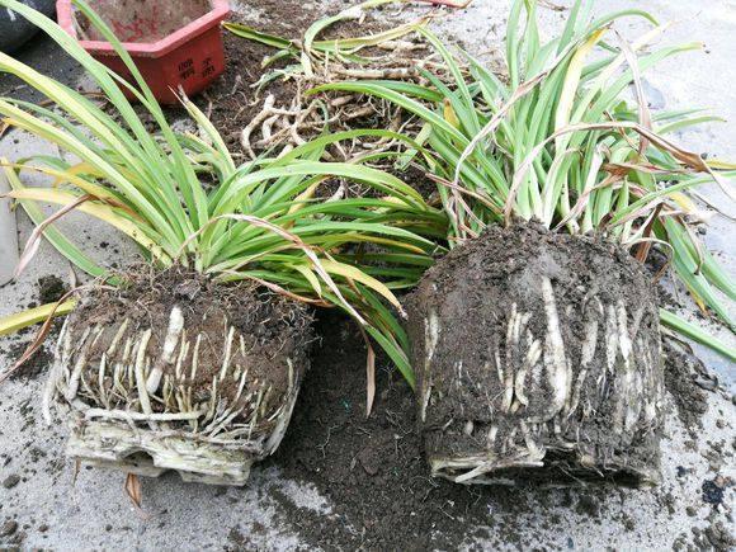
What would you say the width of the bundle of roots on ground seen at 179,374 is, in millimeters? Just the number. 192
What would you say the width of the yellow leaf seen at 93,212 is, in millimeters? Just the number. 11
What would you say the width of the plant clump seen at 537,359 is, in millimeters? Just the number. 209
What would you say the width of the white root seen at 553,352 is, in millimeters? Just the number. 13
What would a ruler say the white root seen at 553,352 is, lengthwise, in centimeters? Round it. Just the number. 9
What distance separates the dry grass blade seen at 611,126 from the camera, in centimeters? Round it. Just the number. 75
